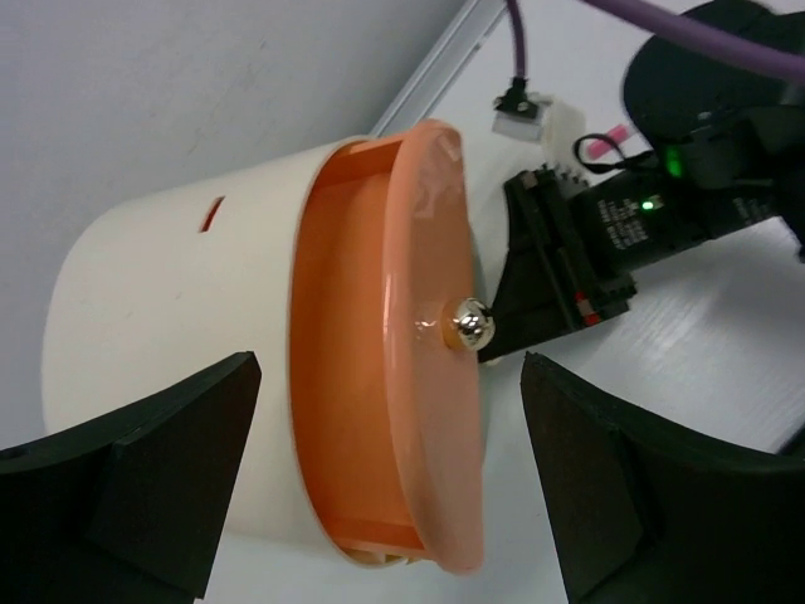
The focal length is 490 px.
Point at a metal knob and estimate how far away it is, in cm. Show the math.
Position in the image: (468, 324)
Endpoints: (468, 298), (468, 349)
Size in pixels = 349 - 298 = 51 px
Physical size ≈ 2.1 cm
Depth = focal length × physical size / size in pixels = 490 × 2.1 / 51 = 20.2 cm
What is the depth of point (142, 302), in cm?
22.9
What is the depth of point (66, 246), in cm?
38.9
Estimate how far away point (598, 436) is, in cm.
9.1
